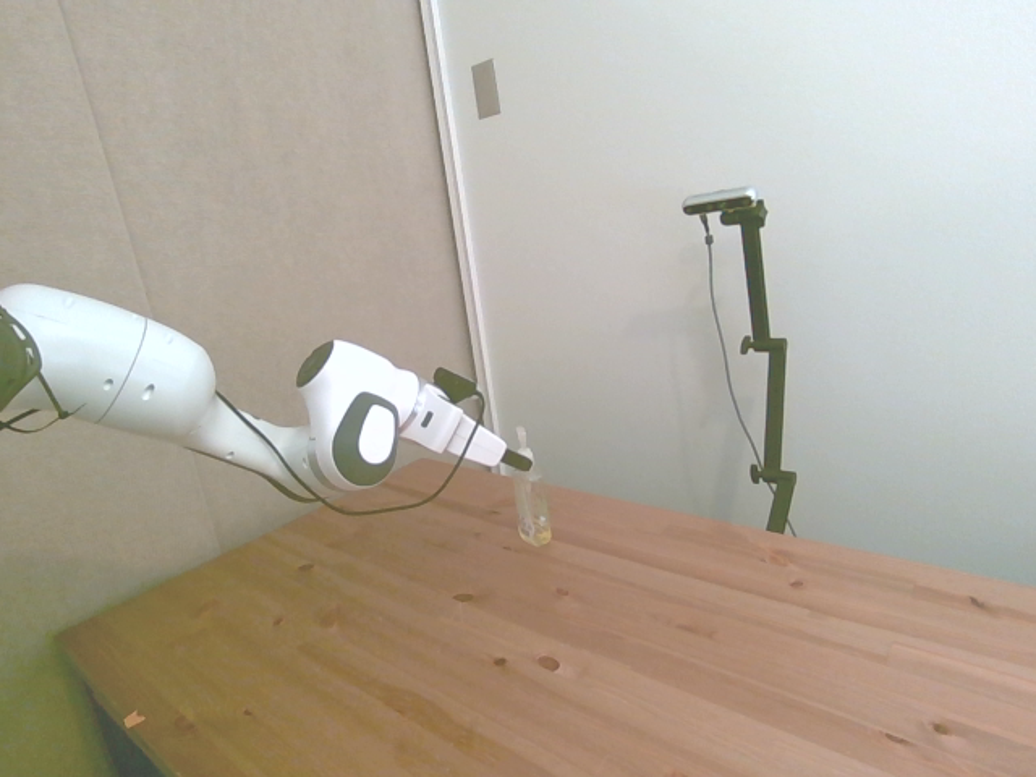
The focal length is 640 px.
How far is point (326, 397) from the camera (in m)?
0.748
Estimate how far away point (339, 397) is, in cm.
72.1
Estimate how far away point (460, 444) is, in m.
0.803
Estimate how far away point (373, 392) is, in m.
0.695
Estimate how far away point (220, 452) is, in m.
0.591
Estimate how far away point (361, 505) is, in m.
0.704
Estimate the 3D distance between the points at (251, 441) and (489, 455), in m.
0.312
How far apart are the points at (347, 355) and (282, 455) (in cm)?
15.8
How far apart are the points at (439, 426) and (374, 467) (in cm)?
11.8
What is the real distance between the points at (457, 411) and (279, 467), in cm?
23.3
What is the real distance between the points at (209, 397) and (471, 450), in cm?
34.3
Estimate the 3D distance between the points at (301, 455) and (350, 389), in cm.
9.2
